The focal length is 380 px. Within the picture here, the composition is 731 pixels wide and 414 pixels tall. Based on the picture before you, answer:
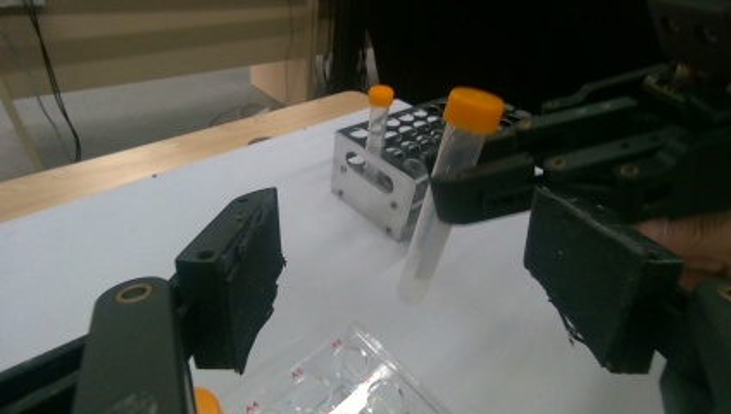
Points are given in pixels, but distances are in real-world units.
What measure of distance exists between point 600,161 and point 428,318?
20.0 cm

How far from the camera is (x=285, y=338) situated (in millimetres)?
268

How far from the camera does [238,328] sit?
0.254 feet

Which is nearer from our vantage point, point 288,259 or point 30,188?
point 288,259

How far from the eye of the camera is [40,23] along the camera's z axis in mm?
1118

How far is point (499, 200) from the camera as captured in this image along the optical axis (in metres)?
0.146

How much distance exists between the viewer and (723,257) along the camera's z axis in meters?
0.144

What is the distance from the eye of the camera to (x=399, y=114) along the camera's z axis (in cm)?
41.1

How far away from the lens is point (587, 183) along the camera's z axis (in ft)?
0.432

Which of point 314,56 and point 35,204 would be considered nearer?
point 35,204

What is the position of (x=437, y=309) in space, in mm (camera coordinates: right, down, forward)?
(58, 83, 304)

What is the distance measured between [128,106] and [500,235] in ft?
7.024

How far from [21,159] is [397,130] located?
180.9cm

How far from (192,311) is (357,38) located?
1.561 m

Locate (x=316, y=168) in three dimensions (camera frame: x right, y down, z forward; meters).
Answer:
(-0.058, -0.046, 0.444)

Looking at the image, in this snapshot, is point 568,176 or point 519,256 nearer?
point 568,176

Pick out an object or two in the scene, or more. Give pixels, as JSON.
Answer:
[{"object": "held tube", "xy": [428, 242]}]

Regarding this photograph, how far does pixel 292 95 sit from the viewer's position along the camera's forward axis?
199.3cm
